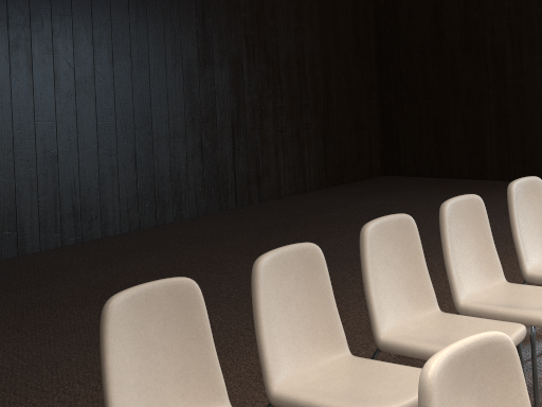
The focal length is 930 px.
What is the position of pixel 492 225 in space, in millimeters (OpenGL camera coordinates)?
(1973, -202, -8274)

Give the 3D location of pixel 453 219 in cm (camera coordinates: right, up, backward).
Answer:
(82, -8, -419)

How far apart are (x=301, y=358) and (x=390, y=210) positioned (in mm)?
6158

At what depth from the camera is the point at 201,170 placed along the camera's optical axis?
9.90 meters

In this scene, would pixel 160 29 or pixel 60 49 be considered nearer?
pixel 60 49

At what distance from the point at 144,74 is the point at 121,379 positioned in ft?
21.9

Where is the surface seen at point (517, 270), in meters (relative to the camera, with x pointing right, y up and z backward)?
(1.73, -0.48, -6.56)

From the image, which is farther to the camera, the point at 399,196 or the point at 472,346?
the point at 399,196

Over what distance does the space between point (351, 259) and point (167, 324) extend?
440 centimetres

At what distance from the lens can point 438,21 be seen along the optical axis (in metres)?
11.2

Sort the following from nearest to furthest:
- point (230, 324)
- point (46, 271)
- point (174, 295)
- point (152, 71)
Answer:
point (174, 295)
point (230, 324)
point (46, 271)
point (152, 71)

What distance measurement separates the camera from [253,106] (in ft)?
34.0

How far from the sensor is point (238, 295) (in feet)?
21.4

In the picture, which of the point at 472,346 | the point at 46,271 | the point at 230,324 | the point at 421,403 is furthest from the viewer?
the point at 46,271

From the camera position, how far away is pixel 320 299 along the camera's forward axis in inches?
137

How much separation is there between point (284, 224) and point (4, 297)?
293 centimetres

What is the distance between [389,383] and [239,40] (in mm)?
7329

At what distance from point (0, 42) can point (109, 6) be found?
3.88 ft

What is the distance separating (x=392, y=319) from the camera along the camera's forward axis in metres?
3.80

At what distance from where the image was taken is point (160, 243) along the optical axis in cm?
859

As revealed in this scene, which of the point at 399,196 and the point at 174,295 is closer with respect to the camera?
the point at 174,295

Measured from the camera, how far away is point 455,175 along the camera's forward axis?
447 inches

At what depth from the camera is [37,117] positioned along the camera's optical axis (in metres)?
8.48
